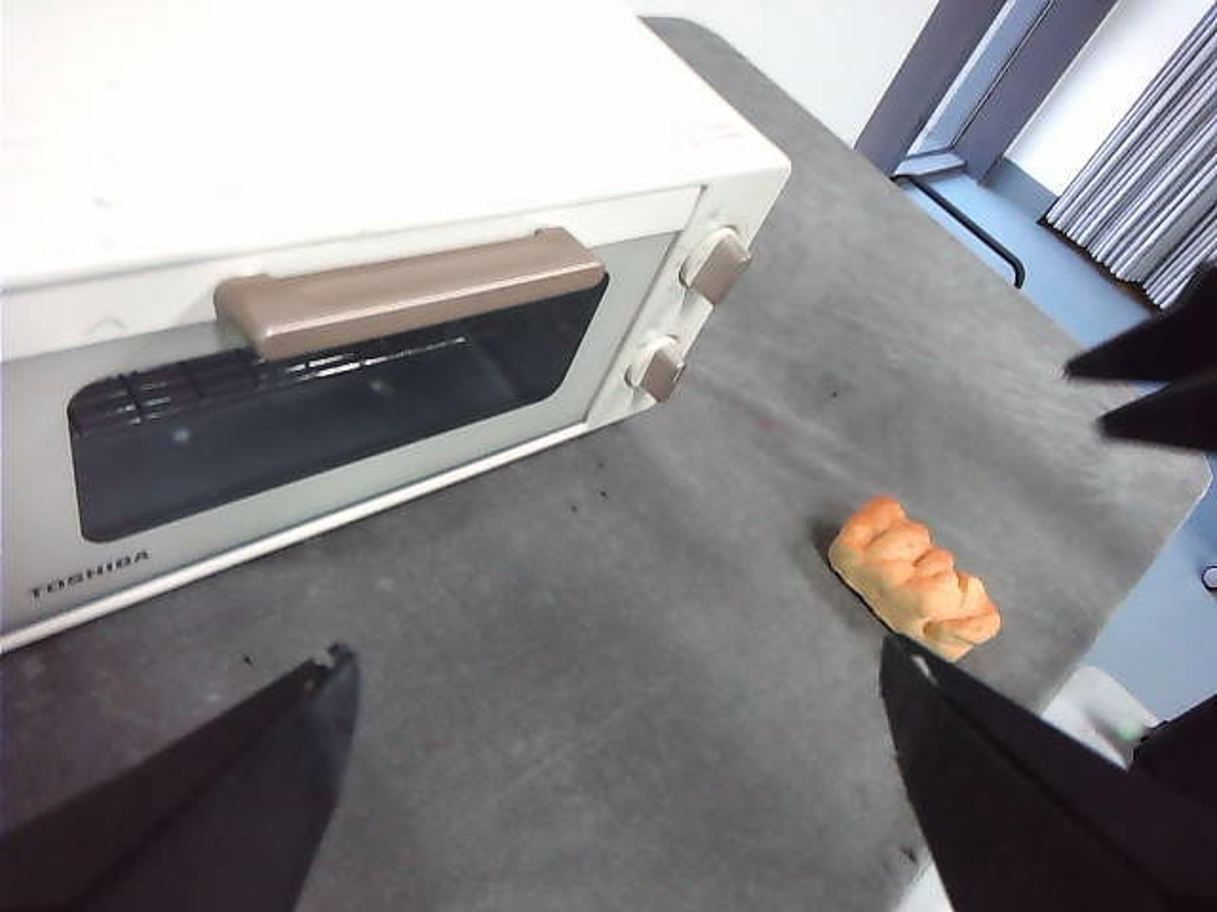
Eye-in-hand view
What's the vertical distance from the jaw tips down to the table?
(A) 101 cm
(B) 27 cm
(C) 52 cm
B
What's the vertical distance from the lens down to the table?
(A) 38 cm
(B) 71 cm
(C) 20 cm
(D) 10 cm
A
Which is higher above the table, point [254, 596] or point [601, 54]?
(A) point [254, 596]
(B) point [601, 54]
B
